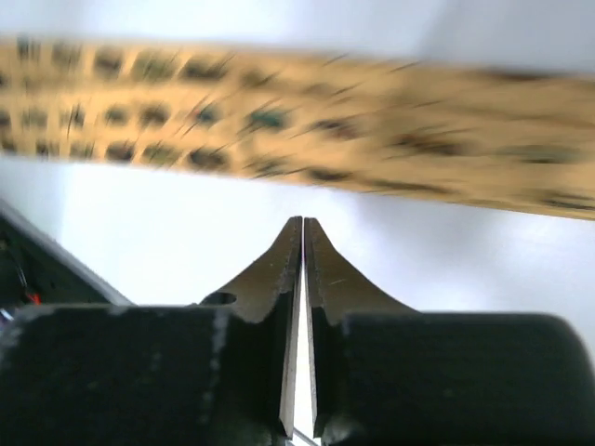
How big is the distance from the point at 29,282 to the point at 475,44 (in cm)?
34.9

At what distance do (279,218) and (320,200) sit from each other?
0.085ft

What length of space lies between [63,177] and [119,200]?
5.9 centimetres

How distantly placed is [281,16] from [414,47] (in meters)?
0.067

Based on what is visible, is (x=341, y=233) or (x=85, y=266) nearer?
(x=341, y=233)

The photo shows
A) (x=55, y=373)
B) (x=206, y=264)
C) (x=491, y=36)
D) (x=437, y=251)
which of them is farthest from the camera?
(x=206, y=264)

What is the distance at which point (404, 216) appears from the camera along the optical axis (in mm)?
180

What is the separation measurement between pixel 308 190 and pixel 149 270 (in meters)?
0.121

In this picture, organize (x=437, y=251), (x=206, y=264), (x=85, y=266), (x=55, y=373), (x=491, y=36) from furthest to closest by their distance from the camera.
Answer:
(x=85, y=266), (x=206, y=264), (x=437, y=251), (x=491, y=36), (x=55, y=373)

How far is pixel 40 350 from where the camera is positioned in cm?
3.5

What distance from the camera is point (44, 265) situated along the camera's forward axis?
0.899ft

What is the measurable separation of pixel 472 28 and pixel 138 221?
0.690ft

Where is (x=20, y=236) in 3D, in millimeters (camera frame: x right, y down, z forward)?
(-223, 11, 279)

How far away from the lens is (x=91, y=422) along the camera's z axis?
3.2cm

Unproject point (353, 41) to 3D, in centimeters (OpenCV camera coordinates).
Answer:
(2.2, -8.3, 16.5)

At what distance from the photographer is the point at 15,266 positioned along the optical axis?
291 millimetres

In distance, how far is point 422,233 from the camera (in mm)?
179

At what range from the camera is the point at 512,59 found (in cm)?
14.3

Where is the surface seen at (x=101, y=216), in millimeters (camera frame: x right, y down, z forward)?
(-139, -4, 245)

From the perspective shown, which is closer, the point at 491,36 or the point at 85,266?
the point at 491,36

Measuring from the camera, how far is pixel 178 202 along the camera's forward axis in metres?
0.221

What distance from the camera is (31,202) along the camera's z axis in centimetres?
27.8

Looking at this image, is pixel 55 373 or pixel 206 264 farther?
pixel 206 264
